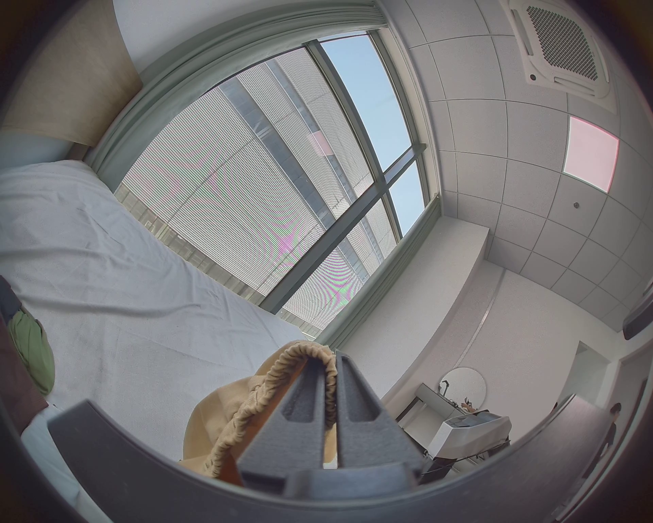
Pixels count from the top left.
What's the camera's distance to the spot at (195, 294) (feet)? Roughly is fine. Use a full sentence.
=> The estimated depth of the spot at (195, 294) from the camera is 2 ft.
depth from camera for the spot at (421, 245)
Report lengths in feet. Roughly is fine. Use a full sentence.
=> The spot at (421, 245) has a depth from the camera of 8 ft.
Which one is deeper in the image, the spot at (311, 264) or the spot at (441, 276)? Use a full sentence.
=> Looking at the spot at (441, 276) and the spot at (311, 264), the one further back is the spot at (441, 276).
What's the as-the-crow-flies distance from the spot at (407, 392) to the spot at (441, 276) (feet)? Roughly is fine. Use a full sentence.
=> The Euclidean distance from the spot at (407, 392) to the spot at (441, 276) measures 5 ft.
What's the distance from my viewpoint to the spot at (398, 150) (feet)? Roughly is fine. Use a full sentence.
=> In camera coordinates, the spot at (398, 150) has a depth of 6 ft.
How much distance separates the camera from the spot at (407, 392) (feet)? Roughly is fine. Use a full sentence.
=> The camera sees the spot at (407, 392) at a depth of 6 ft.
